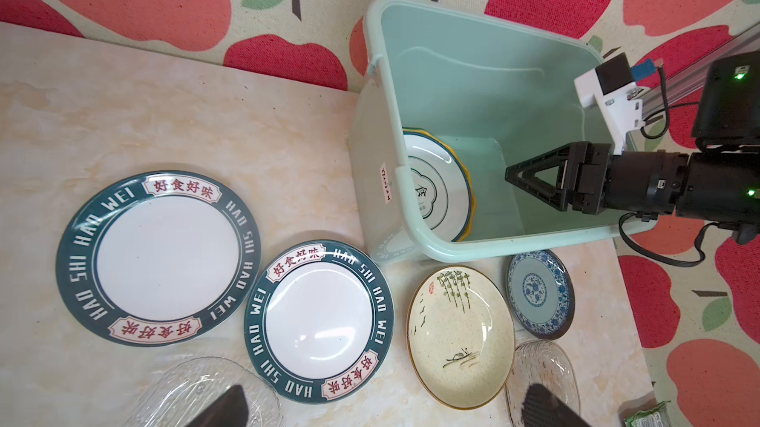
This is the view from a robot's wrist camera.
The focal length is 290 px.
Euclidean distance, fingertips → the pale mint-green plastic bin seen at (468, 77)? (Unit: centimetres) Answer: 40.5
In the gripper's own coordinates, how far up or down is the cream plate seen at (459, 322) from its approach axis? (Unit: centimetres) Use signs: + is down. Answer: 21.5
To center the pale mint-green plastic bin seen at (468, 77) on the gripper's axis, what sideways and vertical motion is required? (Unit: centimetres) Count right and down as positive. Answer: [11.7, -9.3]
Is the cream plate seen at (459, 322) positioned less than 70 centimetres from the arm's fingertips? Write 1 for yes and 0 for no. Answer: 1
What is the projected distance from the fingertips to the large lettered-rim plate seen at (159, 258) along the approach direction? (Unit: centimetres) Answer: 21.7
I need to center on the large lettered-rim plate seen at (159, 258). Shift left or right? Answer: left
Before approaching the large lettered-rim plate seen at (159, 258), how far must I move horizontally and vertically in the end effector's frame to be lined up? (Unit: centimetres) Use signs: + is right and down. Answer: [-25.2, 7.8]
